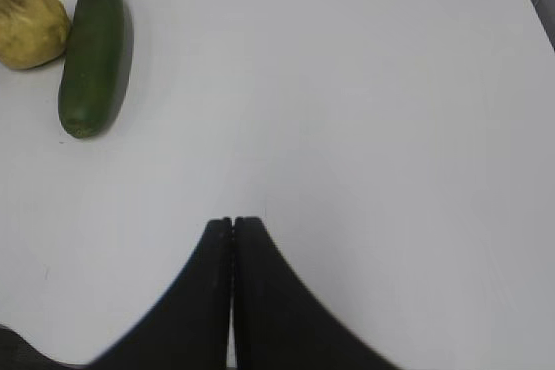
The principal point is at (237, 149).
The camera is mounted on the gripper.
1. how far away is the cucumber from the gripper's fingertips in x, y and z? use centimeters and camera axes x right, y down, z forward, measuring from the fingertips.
-11.4, -7.4, 26.3
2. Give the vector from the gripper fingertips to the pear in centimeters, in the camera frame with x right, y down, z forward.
-17.1, -12.7, 28.2
